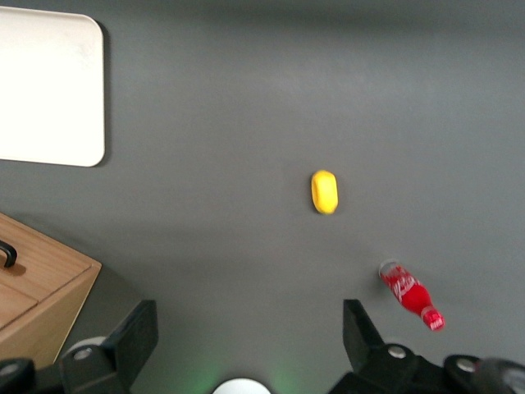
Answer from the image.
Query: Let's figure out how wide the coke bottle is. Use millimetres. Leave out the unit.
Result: 52
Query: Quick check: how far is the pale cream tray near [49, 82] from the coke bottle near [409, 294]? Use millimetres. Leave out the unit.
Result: 746
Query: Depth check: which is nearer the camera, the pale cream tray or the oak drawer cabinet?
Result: oak drawer cabinet
